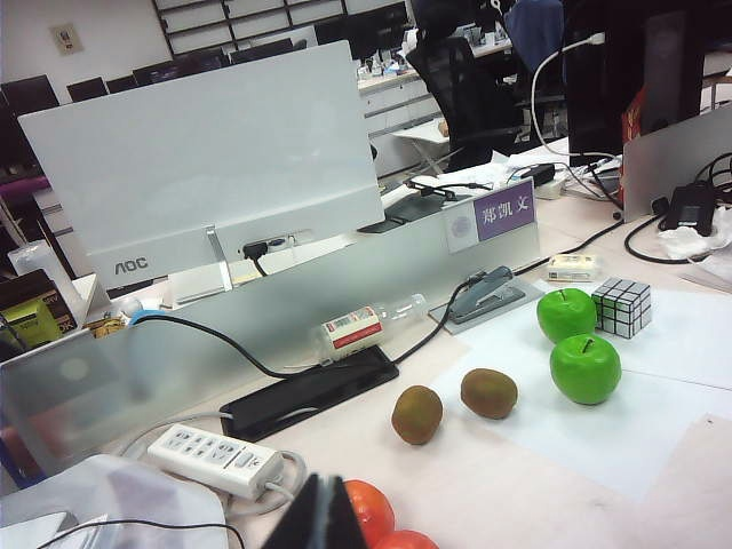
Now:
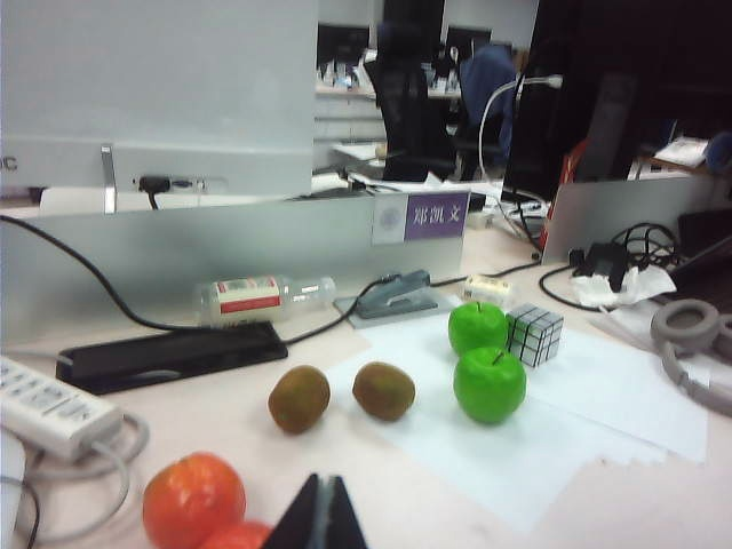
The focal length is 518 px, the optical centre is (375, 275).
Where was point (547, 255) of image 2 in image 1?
[628, 212]
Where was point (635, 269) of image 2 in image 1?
[722, 208]
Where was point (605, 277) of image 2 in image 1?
[691, 225]
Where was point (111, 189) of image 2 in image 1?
[223, 263]
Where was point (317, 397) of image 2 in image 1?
[432, 411]
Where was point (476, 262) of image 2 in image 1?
[556, 237]
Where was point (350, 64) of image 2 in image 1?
[394, 50]
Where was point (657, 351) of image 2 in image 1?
out of view
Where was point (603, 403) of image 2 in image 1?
[704, 361]
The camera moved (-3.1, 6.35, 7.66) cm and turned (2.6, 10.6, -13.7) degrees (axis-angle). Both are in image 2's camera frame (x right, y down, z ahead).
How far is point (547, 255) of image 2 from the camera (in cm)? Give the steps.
Same point in image 1: (628, 212)
Lens distortion: small
Corrected for the turn = (628, 212) rotated by (-2.6, -10.6, 13.7) degrees = (523, 285)
Disparity in y = 285 − 255 = 30 px
Pixels from centre = 285 − 275 = 10 px
Depth = (focal length × move down − pixels from centre × move ahead) ÷ disparity = (518 × 6.35 − 10 × 7.66) ÷ 30 = (3289.3 − 76.6) ÷ 30 = 3212.7 ÷ 30 = 107.1 cm
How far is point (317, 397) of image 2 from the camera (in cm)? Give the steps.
Same point in image 1: (432, 411)
Lens distortion: small
Corrected for the turn = (432, 411) rotated by (-2.6, -10.6, 13.7) degrees = (300, 435)
Disparity in y = 435 − 397 = 38 px
Pixels from centre = 435 − 275 = 160 px
Depth = (focal length × move down − pixels from centre × move ahead) ÷ disparity = (518 × 6.35 − 160 × 7.66) ÷ 38 = (3289.3 − 1225.6) ÷ 38 = 2063.7 ÷ 38 = 54.3 cm
